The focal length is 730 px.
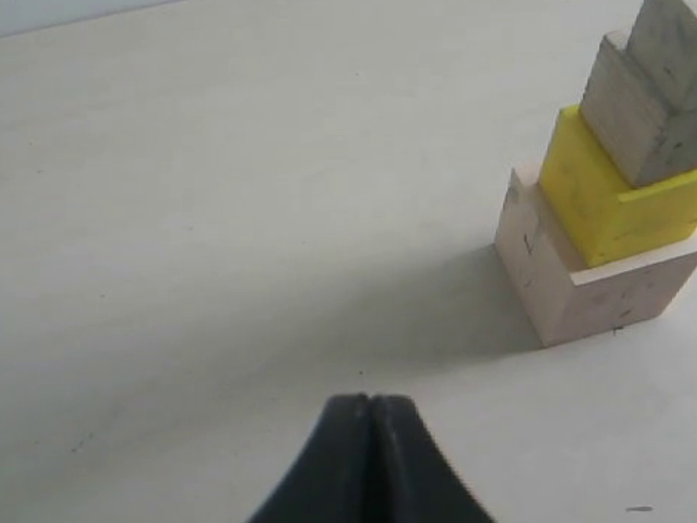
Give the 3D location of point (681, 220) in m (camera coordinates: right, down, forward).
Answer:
(0.164, -0.020, 0.356)

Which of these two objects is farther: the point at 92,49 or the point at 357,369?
the point at 92,49

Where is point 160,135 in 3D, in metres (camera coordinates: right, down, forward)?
(-0.137, -0.092, 0.536)

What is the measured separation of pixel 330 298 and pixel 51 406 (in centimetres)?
17.4

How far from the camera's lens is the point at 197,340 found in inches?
17.62

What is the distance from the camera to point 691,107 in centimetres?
28.2

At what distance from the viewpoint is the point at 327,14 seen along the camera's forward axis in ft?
1.973

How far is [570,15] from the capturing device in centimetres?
59.0

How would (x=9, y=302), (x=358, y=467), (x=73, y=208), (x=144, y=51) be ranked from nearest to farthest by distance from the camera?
(x=358, y=467)
(x=9, y=302)
(x=73, y=208)
(x=144, y=51)

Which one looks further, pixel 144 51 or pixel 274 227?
pixel 144 51

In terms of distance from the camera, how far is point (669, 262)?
38.0cm

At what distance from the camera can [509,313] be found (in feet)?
1.474

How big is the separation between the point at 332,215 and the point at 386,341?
10.1cm

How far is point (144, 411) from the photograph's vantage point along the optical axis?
0.425 meters

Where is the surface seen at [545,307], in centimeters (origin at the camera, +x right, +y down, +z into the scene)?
(11.3, 2.6, 41.6)

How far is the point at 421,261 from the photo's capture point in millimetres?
472

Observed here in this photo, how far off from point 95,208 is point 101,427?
0.518 ft

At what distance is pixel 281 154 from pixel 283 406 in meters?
0.190

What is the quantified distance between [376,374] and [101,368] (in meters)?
0.164

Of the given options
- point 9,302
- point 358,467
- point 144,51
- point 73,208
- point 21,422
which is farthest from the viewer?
point 144,51

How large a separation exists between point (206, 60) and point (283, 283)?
21.7 centimetres

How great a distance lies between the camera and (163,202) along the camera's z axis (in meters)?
0.504

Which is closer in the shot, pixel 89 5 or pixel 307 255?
pixel 307 255
